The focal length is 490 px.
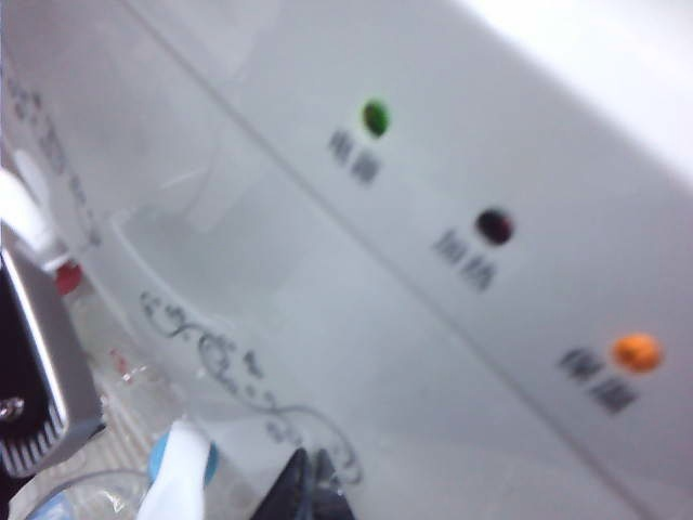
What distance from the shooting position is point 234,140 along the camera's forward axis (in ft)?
0.32

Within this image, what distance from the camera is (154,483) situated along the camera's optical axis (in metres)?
0.17

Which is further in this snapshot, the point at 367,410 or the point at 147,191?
the point at 147,191

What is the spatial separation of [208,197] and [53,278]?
107mm

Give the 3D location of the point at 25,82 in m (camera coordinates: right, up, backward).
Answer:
(-0.105, 0.056, -0.158)

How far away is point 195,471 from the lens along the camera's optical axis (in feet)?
0.54

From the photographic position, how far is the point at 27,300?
6.20 inches

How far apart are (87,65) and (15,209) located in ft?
0.33

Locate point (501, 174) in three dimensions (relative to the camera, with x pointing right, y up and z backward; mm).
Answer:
(20, 11, -65)

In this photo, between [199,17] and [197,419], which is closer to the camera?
[199,17]

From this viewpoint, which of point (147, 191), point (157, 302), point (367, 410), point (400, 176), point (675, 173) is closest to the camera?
point (675, 173)

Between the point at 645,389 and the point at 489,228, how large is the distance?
0.03 meters

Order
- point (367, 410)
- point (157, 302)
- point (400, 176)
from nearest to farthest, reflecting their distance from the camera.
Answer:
point (400, 176), point (367, 410), point (157, 302)

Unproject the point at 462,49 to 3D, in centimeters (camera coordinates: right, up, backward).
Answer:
(1.4, 2.7, -6.3)

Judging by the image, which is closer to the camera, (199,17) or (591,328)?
(591,328)

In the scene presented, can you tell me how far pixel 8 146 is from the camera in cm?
19.3

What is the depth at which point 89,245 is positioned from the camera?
0.17m

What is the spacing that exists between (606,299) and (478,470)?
1.69 inches

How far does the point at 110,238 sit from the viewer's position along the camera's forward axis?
15.4 cm

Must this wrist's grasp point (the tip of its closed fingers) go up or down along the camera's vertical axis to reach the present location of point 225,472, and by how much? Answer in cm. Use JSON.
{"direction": "down", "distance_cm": 4.0}

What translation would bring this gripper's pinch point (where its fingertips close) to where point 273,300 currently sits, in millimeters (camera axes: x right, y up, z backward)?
(-9, 28, -14)

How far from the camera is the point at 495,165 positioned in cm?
6.5

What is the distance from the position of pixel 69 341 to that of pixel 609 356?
16.4 cm

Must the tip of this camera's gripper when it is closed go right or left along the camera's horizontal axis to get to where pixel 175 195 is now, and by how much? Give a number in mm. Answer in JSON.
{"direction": "left", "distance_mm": 34}

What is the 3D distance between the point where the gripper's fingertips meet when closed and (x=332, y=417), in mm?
16

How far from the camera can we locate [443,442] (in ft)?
0.30

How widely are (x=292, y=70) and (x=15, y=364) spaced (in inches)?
5.13
